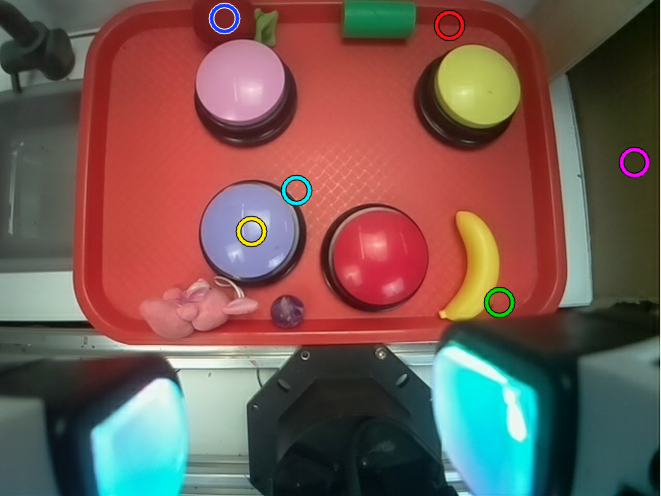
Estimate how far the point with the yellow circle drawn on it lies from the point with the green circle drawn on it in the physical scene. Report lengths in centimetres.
21.7 centimetres
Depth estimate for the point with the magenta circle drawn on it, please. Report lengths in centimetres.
25.3 centimetres
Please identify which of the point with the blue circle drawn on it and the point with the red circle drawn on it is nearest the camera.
the point with the blue circle drawn on it
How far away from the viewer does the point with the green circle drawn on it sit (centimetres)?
28.8 centimetres
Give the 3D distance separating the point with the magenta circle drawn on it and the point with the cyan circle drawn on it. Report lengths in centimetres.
28.2 centimetres
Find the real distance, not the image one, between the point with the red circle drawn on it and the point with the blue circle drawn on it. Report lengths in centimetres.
20.5 centimetres
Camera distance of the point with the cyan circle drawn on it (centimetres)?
29.1 centimetres
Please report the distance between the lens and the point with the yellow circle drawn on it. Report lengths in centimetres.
25.5 centimetres
